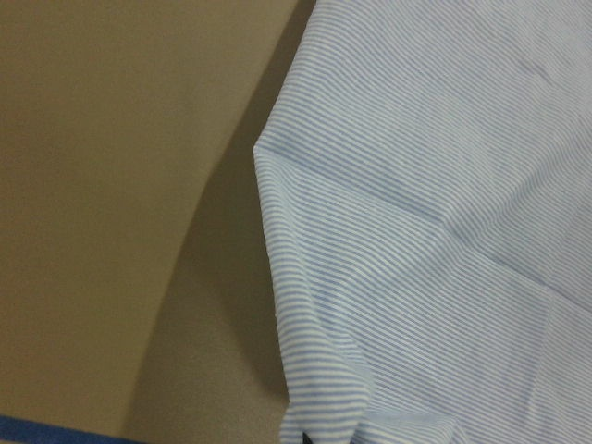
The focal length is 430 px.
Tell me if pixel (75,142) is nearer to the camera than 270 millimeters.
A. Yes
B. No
A. Yes
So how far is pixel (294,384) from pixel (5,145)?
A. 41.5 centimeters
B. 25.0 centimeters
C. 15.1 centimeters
C. 15.1 centimeters
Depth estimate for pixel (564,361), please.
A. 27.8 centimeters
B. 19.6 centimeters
A. 27.8 centimeters
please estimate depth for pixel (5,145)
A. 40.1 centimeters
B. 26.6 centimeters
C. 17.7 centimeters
C. 17.7 centimeters
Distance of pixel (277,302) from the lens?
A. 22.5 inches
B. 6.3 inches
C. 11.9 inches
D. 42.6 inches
B. 6.3 inches
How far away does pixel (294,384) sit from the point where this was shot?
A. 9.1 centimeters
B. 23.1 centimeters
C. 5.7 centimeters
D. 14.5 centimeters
D. 14.5 centimeters
